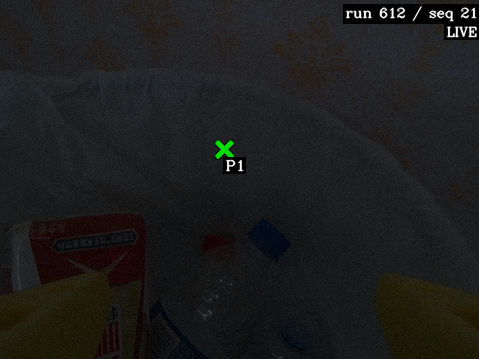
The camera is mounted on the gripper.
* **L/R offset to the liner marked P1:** Left 1.3 cm
